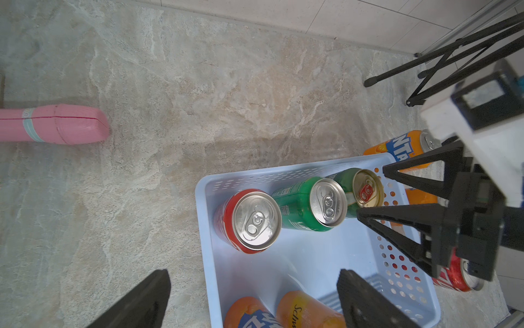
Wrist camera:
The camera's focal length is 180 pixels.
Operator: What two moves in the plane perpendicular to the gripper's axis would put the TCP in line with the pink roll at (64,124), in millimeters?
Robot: 214 to the left, 40 up
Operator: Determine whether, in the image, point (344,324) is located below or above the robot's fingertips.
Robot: Below.
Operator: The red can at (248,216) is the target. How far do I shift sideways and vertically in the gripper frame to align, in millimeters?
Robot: 6 to the left, 30 down
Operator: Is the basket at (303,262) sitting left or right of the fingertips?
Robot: right
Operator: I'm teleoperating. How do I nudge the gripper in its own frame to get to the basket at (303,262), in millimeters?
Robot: 81 to the right, 175 down, 146 forward
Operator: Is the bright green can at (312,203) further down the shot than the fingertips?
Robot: No.
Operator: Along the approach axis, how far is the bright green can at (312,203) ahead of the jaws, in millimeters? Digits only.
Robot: 108
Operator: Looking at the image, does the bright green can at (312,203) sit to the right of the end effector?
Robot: Yes.
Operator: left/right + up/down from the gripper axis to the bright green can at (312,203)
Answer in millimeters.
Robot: 65 to the right, 35 down
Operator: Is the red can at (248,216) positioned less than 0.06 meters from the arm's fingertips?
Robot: No.
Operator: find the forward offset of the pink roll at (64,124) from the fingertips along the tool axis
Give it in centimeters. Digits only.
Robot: 14.5
